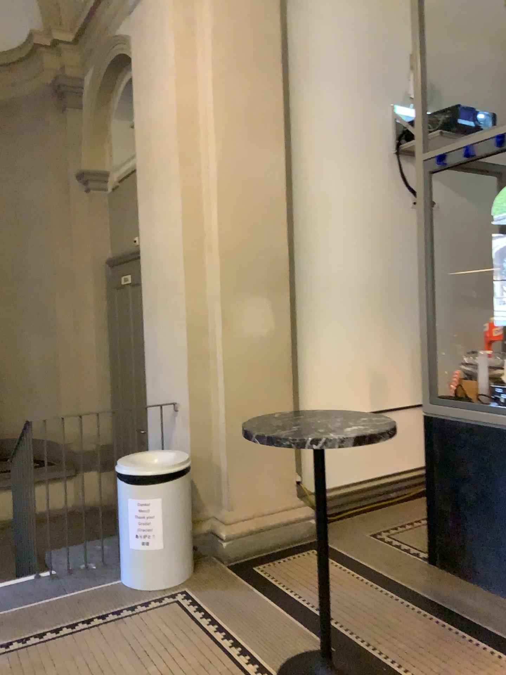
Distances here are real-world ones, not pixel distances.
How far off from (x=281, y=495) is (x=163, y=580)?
40.4 inches

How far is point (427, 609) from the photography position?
9.66 feet

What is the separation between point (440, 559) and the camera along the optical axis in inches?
135

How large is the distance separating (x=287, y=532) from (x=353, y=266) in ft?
7.07

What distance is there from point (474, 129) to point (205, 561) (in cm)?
305

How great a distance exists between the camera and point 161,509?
10.8ft

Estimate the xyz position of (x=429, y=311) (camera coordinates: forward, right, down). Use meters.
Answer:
(3.43, 1.08, -0.12)

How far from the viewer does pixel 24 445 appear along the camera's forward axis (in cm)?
372

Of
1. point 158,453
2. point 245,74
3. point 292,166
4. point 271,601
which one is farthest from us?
point 292,166

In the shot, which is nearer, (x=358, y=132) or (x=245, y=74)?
(x=245, y=74)

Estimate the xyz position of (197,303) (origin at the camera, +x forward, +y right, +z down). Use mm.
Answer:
(3779, -364, -180)

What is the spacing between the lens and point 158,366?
13.9 ft

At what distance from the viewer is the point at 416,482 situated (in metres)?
4.75

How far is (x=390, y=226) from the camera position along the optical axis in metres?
4.89

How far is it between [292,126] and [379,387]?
224cm

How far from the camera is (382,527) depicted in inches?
162

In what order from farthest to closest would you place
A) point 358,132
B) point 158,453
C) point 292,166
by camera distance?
1. point 358,132
2. point 292,166
3. point 158,453

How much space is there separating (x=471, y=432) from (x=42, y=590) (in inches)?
104

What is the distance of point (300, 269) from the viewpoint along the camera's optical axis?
435 cm

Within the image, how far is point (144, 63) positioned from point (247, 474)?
311 cm

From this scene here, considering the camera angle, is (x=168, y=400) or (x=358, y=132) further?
(x=358, y=132)

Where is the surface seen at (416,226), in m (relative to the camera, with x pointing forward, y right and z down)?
(4.70, 1.37, -0.86)

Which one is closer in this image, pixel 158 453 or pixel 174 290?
pixel 158 453
